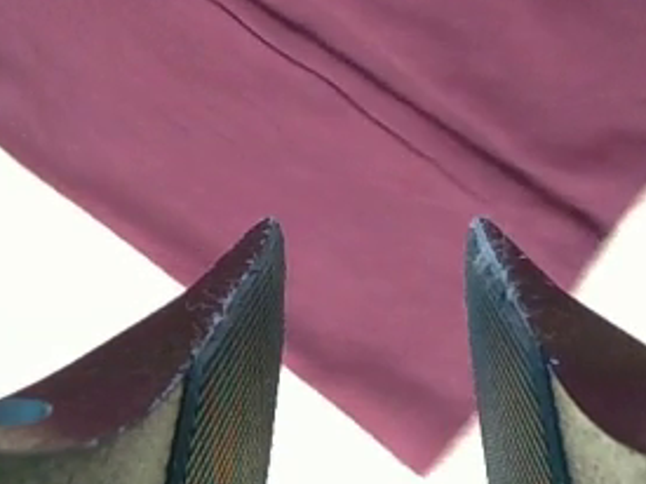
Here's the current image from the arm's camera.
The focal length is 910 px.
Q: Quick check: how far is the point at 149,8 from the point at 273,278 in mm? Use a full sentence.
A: In the real scene, the point at 149,8 and the point at 273,278 are separated by 211 millimeters, point to point.
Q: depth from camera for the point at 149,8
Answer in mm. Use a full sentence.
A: In camera coordinates, the point at 149,8 has a depth of 312 millimeters.
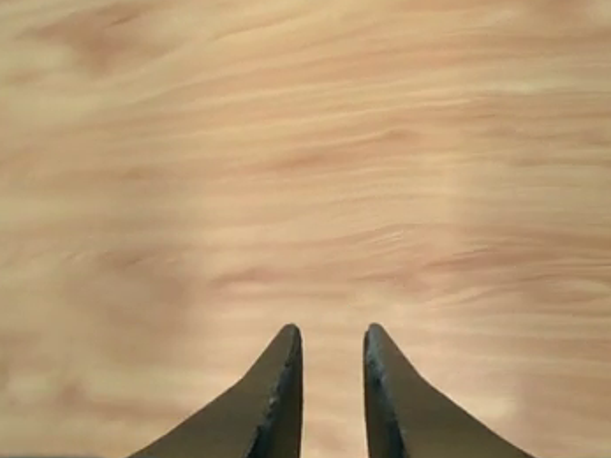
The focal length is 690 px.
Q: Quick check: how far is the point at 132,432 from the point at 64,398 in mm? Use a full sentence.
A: In the real scene, the point at 132,432 and the point at 64,398 are separated by 75 millimeters, point to point.
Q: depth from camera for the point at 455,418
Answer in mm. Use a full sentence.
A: In camera coordinates, the point at 455,418 has a depth of 92 millimeters.
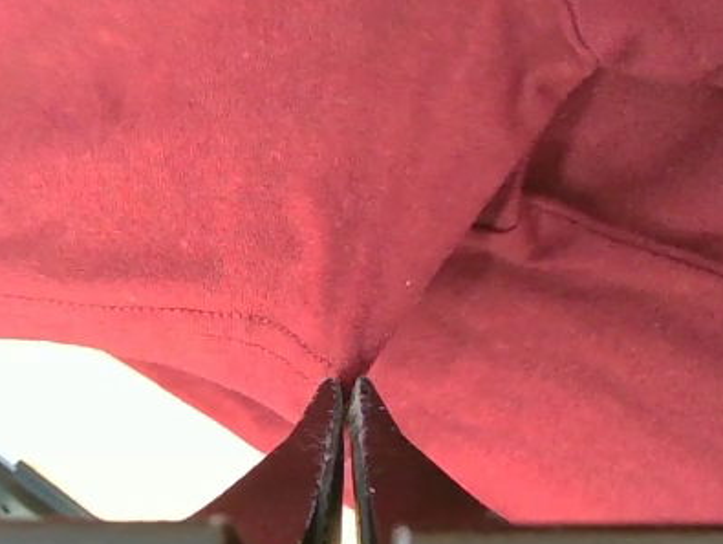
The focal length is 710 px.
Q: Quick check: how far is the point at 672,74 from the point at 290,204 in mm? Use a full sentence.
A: In the real scene, the point at 672,74 and the point at 290,204 are separated by 79 millimeters, point to point.
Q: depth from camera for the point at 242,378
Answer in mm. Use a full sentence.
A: In camera coordinates, the point at 242,378 has a depth of 175 millimeters.
